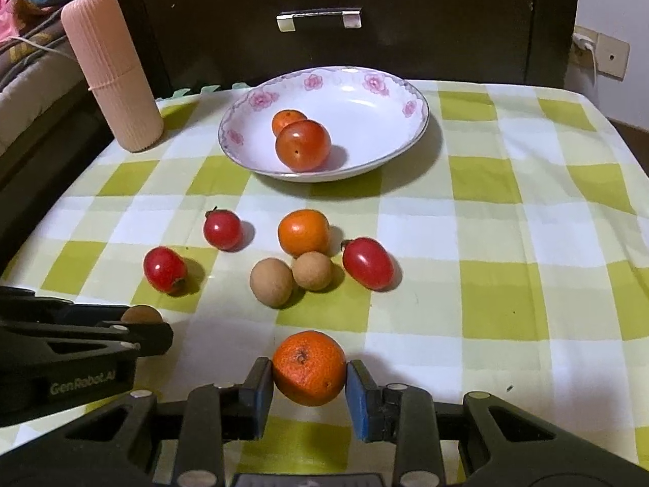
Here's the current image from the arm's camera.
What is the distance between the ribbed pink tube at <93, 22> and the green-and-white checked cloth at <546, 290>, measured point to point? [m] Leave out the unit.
0.429
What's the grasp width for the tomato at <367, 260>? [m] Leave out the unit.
0.026
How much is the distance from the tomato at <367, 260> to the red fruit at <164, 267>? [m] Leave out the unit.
0.133
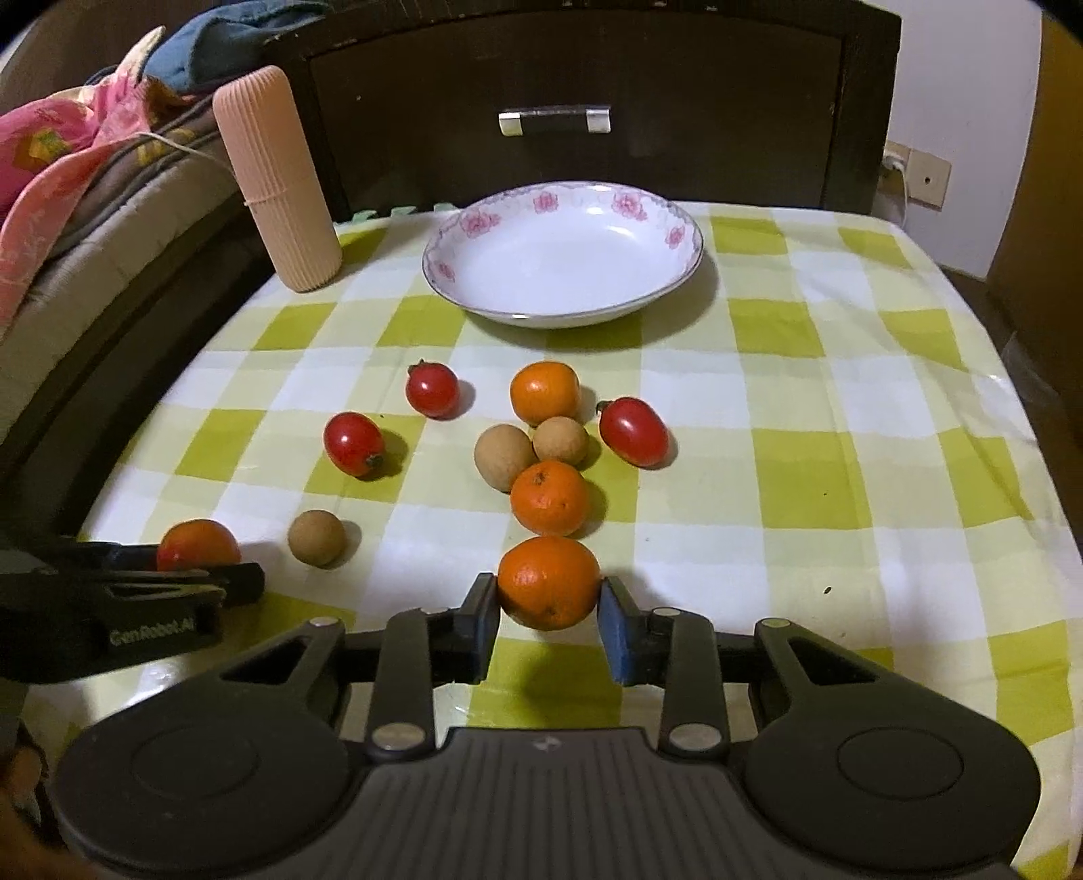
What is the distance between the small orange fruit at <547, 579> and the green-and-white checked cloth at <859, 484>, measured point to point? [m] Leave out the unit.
0.171
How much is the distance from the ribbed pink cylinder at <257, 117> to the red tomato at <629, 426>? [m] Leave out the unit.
0.321
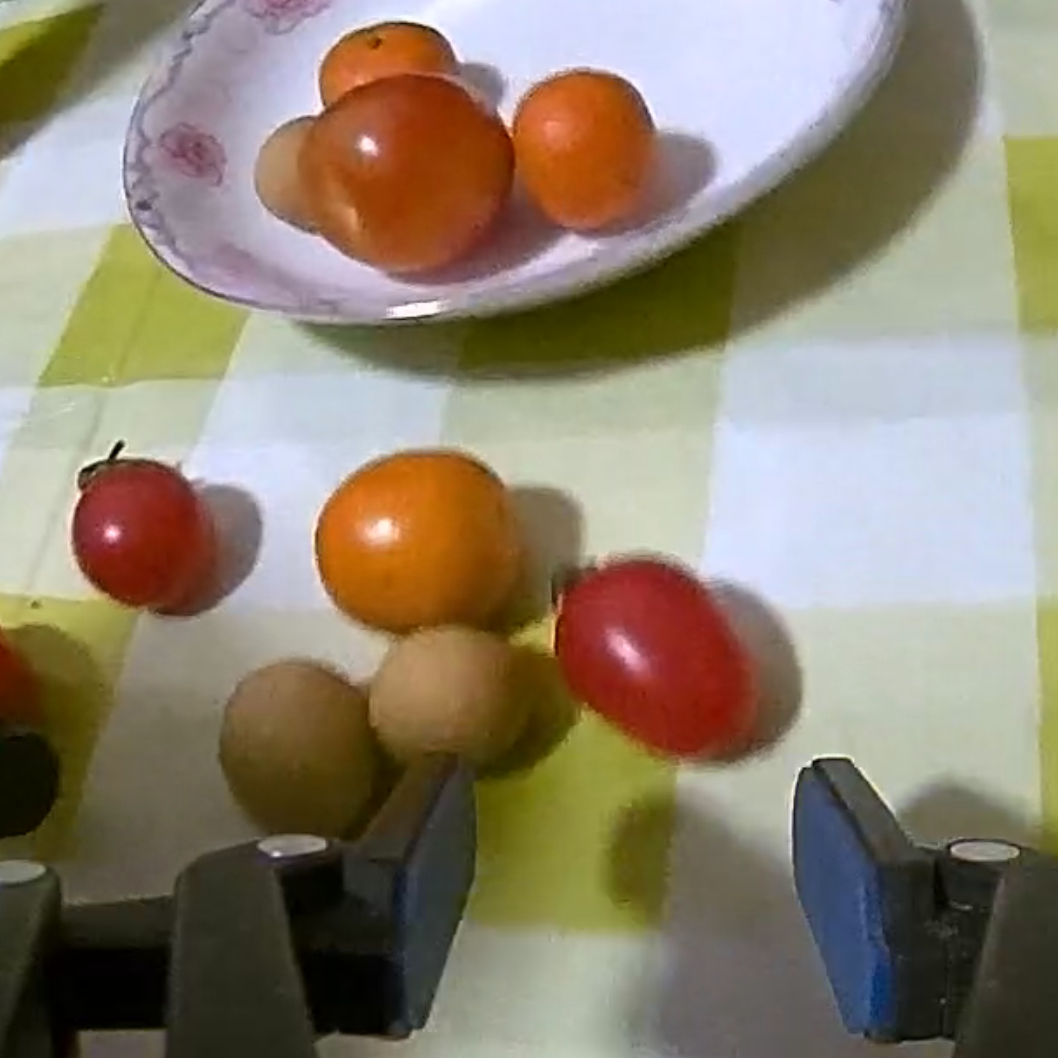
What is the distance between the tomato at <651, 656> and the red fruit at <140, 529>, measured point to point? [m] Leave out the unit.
0.105
